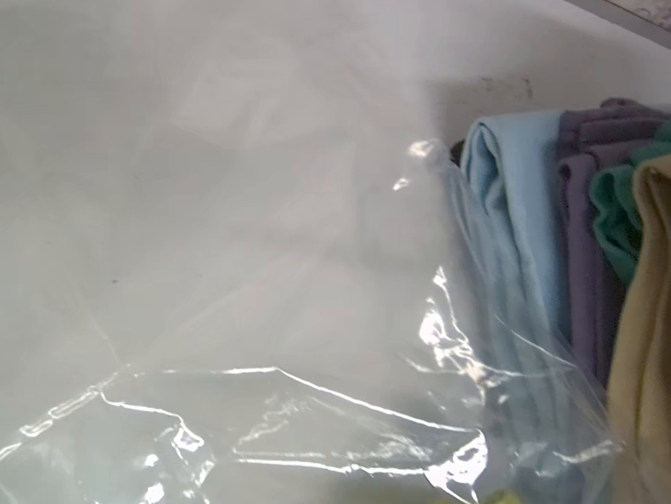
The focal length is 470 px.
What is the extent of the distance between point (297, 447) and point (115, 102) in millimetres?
206

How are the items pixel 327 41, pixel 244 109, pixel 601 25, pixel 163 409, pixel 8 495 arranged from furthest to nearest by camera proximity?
pixel 601 25
pixel 327 41
pixel 244 109
pixel 163 409
pixel 8 495

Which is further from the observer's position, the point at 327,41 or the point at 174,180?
the point at 327,41

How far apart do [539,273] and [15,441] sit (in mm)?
315

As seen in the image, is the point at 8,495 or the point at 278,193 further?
the point at 278,193

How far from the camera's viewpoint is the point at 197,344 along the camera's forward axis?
0.801 ft

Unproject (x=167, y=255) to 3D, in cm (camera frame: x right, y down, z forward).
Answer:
(-9.1, 0.2, 24.1)

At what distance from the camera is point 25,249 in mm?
201

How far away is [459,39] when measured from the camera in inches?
16.02

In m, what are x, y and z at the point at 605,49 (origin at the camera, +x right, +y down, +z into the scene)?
(0.249, -0.181, 0.530)

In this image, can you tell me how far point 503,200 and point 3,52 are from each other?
0.984 ft

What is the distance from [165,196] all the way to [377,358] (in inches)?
6.41

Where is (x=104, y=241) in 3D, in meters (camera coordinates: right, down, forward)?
(-0.118, -0.005, 0.223)

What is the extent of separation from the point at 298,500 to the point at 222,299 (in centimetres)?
11.6

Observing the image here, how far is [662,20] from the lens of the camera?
2.118 feet

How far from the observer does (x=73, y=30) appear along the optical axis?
0.754 feet

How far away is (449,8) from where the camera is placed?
406mm

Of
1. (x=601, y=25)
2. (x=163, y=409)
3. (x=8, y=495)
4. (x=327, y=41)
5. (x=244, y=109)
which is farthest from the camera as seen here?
(x=601, y=25)

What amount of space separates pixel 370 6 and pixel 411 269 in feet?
0.58

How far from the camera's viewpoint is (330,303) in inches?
11.73

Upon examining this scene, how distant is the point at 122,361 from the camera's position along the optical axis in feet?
0.72

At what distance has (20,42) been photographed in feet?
0.70

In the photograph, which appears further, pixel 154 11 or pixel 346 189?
pixel 346 189
